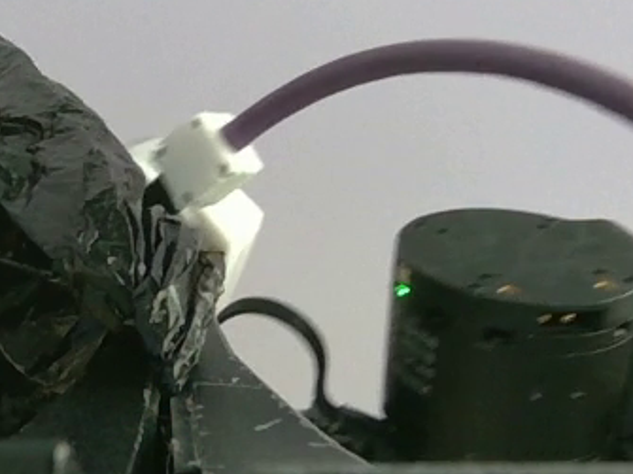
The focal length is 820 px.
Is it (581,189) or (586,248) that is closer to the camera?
(586,248)

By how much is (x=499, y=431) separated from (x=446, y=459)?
0.015 m

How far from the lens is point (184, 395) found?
0.309 ft

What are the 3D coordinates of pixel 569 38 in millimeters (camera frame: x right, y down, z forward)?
(170, -137, 592)

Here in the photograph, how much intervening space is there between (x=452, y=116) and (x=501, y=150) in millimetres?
42

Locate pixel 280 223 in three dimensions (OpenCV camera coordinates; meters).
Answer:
(-0.029, -0.010, 0.618)

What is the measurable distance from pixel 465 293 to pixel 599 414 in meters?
0.048

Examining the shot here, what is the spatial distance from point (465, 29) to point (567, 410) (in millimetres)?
437

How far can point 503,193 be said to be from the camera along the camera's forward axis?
61.7 centimetres

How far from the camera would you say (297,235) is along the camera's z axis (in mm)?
623

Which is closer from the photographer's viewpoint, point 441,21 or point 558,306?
point 558,306

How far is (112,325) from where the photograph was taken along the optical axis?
11.2 centimetres

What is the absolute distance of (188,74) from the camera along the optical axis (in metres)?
0.590

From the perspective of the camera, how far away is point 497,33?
1.936 ft

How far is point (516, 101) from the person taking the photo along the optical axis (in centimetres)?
60.2

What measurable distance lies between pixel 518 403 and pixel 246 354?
0.468 meters

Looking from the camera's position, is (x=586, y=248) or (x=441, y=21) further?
(x=441, y=21)

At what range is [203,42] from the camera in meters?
0.585

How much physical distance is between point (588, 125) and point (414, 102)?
119 mm

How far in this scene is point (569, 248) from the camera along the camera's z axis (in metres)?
0.204

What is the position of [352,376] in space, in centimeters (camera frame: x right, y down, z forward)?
(2.4, 10.7, 64.8)
